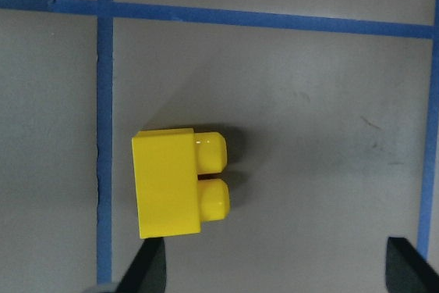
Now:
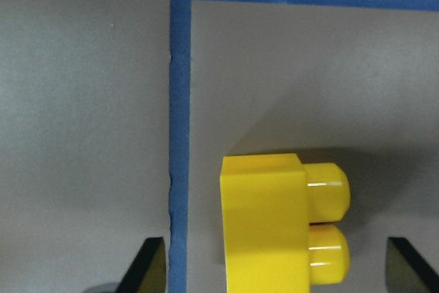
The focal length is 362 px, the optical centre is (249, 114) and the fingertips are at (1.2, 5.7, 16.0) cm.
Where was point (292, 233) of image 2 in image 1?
[185, 179]
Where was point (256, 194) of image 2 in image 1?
[158, 150]
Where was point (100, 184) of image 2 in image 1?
[41, 156]
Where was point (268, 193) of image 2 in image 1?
[167, 150]
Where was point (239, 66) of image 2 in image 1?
[149, 64]
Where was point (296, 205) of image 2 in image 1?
[187, 159]
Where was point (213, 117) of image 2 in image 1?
[130, 102]
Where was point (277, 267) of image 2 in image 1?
[175, 205]
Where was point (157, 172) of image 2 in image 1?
[87, 145]
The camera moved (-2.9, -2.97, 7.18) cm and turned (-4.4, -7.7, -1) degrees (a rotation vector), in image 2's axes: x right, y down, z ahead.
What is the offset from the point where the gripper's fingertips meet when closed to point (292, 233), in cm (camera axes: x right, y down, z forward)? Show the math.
Same point in image 1: (185, 179)
Lens distortion: small
Without the rotation = (185, 179) rotated by (4.4, 7.7, 1) degrees = (234, 149)
Shift in y = 149 − 233 = -84 px
Pixels from centre = 149 − 114 = 35 px
Depth = (focal length × move down − pixels from centre × move ahead) ÷ shift = (362 × (-2.97) − 35 × 7.18) ÷ (-84) = (-1075.14 − 251.3) ÷ (-84) = -1326.44 ÷ (-84) = 15.8 cm
Right of the camera = (x − centre x) × depth ÷ focal length = (292 − 249) × 15.8 ÷ 362 = 1.9 cm
Down from the camera = (y − centre y) × depth ÷ focal length = (233 − 114) × 15.8 ÷ 362 = 5.2 cm
Offset = (right, down, depth) − fingertips = (1.9, 5.2, 15.8) − (1.2, 5.7, 16.0) = (0.7, -0.5, -0.2) cm
Between the fingers? yes
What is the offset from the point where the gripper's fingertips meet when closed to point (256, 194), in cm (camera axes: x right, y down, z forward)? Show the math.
Same point in image 1: (158, 150)
Lens distortion: small
Without the rotation = (158, 150) rotated by (4.4, 7.7, 1) degrees = (208, 120)
Shift in y = 120 − 194 = -74 px
Pixels from centre = 120 − 114 = 6 px
Depth = (focal length × move down − pixels from centre × move ahead) ÷ shift = (362 × (-2.97) − 6 × 7.18) ÷ (-74) = (-1075.14 − 43.08) ÷ (-74) = -1118.22 ÷ (-74) = 15.1 cm
Right of the camera = (x − centre x) × depth ÷ focal length = (256 − 249) × 15.1 ÷ 362 = 0.3 cm
Down from the camera = (y − centre y) × depth ÷ focal length = (194 − 114) × 15.1 ÷ 362 = 3.3 cm
Offset = (right, down, depth) − fingertips = (0.3, 3.3, 15.1) − (1.2, 5.7, 16.0) = (-0.9, -2.4, -0.9) cm
Between the fingers? no
